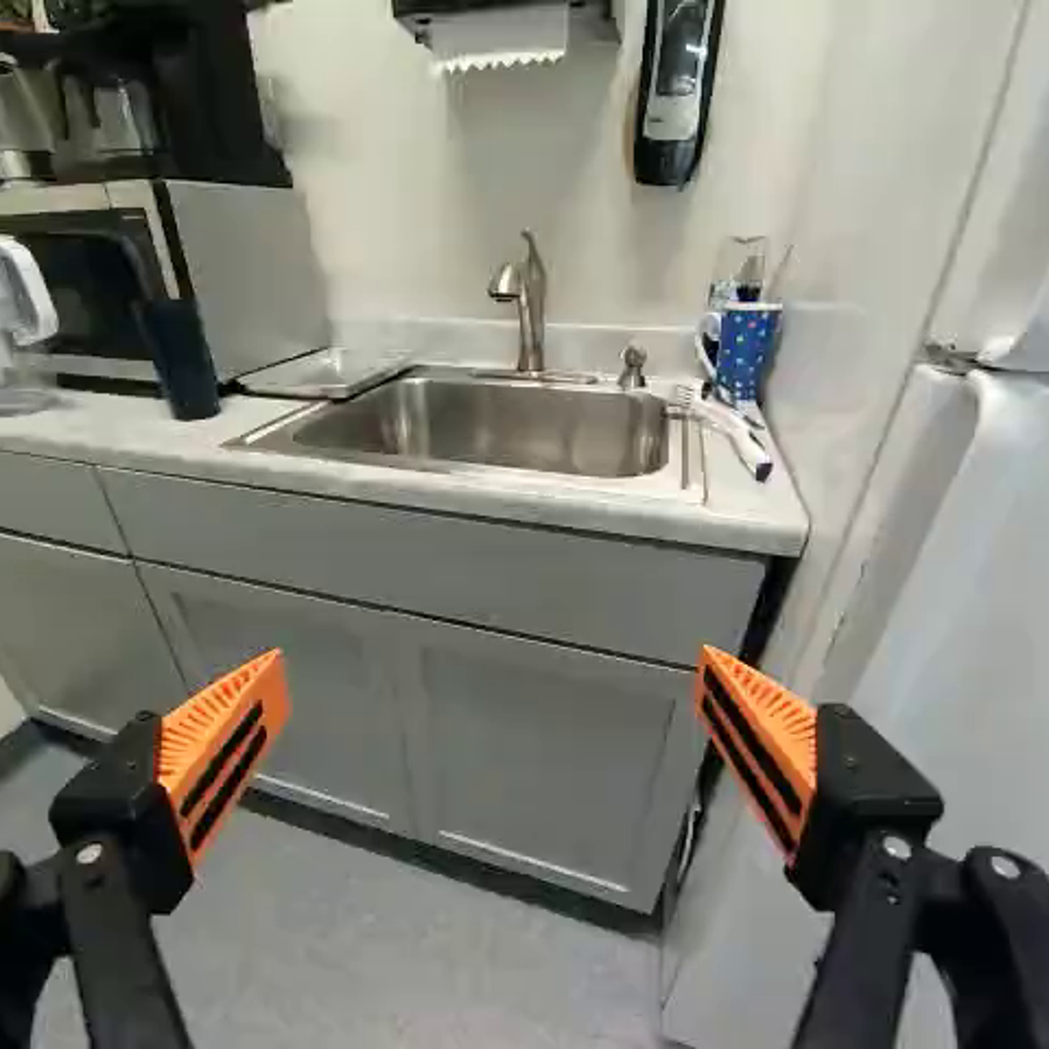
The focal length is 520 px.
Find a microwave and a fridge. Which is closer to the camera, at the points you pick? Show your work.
Microwave: pixel (134, 250), depth ≈ 77.8 cm
Fridge: pixel (988, 617), depth ≈ 32.8 cm
Comparison: 32.8 < 77.8
Closer to the camera: fridge
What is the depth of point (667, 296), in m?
0.95
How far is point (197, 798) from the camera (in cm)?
12.8
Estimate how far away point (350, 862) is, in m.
1.00
